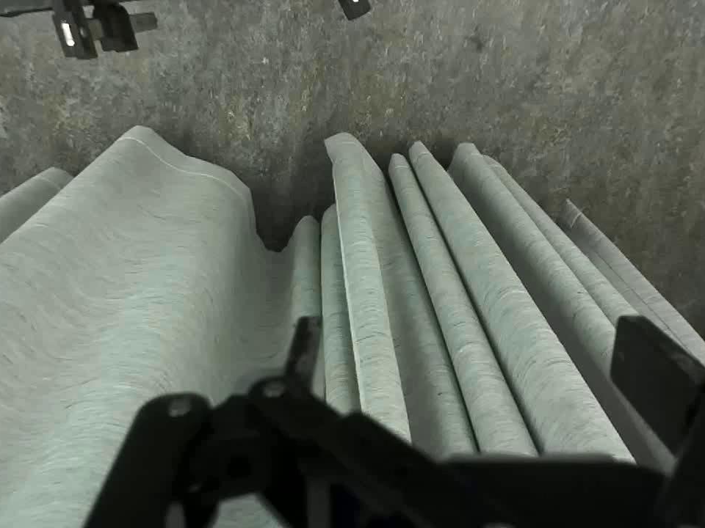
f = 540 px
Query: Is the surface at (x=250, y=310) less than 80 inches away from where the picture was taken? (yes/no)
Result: Yes.
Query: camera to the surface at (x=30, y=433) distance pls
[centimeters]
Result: 56.7 centimeters.
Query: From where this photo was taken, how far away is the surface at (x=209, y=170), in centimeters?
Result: 127.0 centimeters.
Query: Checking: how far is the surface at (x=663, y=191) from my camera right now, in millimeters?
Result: 1648 millimeters.
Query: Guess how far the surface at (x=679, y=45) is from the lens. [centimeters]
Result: 145.1 centimeters.
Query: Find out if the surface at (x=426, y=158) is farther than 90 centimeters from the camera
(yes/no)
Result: Yes.
